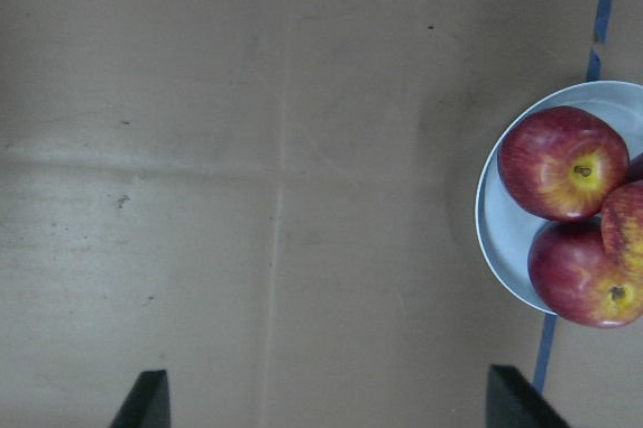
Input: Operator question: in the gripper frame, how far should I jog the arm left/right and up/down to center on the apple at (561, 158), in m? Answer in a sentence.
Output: You'd move 0.164 m to the right and 0.062 m up.
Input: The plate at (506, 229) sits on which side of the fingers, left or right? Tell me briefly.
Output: From what I can see, right.
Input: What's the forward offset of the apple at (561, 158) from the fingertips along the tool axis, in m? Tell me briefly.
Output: Still 0.184 m.
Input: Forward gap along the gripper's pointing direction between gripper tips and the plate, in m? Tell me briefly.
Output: 0.251 m more.
